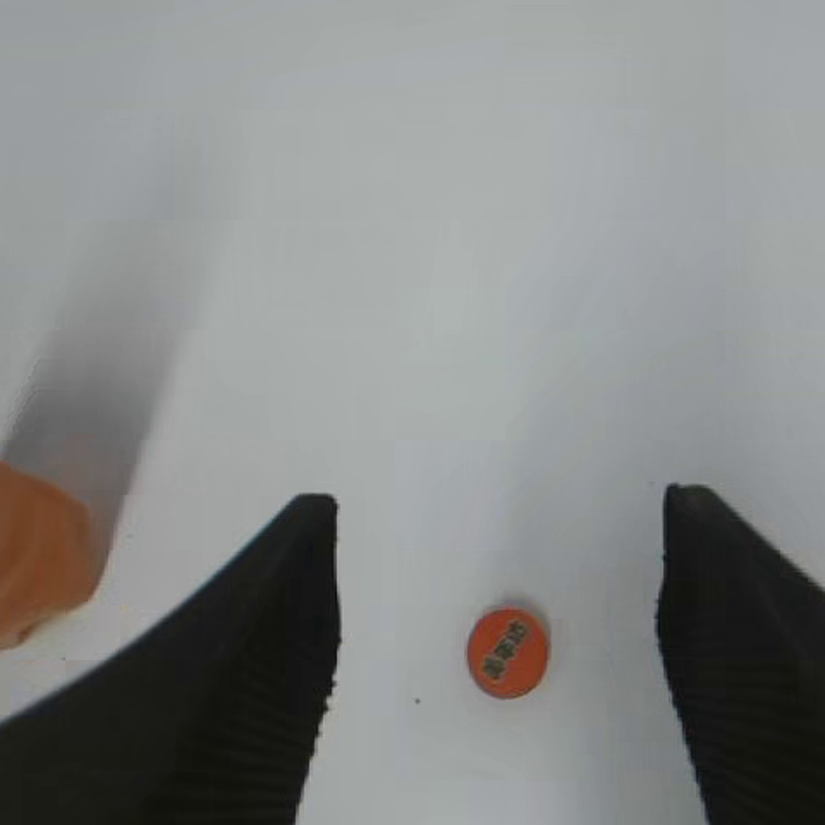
**Question:** Need to align with the cap at column 506, row 650: what's my horizontal and vertical correction? [mm]
**Answer:** Right by 4 mm; down by 131 mm.

**Question:** How far in the gripper's pointing direction does the cap at column 506, row 650 lie beyond the fingertips? [mm]
**Answer:** 126 mm.

